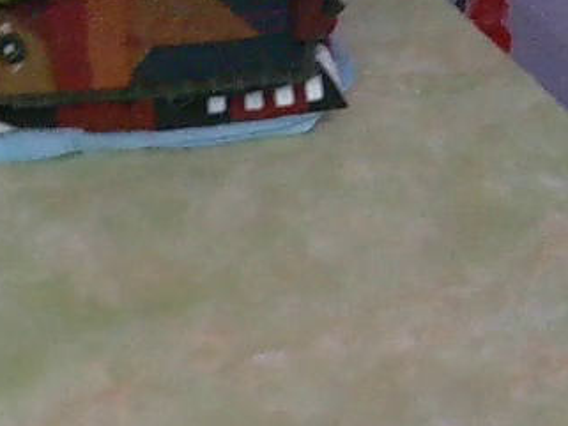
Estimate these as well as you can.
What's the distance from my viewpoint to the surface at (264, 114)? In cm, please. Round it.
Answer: 34 cm
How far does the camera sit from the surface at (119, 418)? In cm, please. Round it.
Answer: 24 cm
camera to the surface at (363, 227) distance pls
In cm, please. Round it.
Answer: 32 cm
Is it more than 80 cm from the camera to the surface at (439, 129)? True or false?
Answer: False
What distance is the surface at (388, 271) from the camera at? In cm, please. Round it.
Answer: 30 cm
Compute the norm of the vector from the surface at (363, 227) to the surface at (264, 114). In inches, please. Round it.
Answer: 3 in
